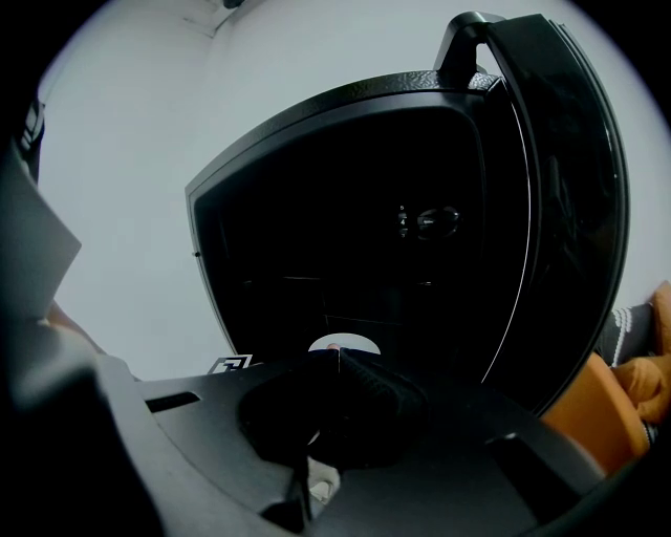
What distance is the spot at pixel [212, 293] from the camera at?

216mm, roughly.

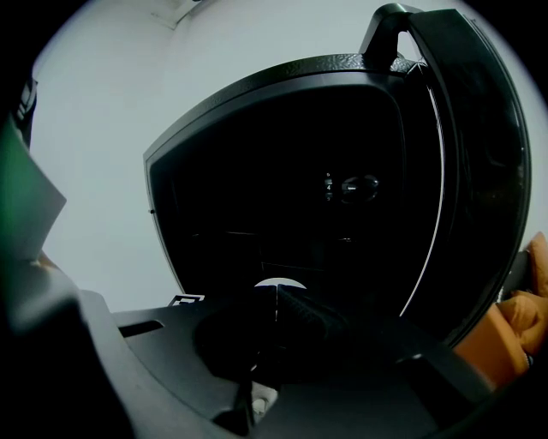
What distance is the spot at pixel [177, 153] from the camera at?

144mm, roughly.

